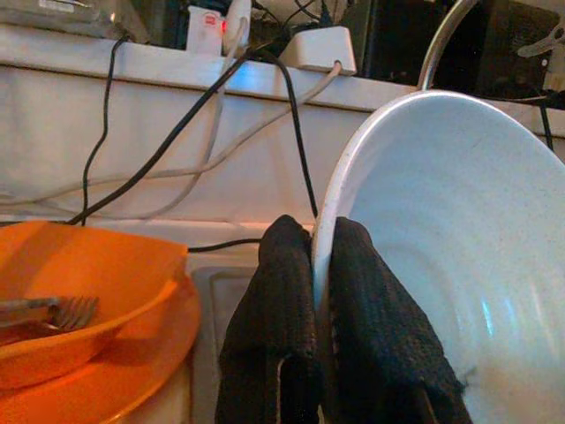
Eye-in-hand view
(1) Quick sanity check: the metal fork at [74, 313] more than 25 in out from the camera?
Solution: Nope.
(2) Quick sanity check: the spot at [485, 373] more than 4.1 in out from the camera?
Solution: Yep.
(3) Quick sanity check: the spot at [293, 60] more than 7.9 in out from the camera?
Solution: Yep.
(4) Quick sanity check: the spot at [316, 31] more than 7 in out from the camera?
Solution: Yep.
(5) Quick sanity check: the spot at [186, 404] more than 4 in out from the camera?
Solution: Yep.
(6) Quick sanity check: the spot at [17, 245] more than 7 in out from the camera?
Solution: Yep.
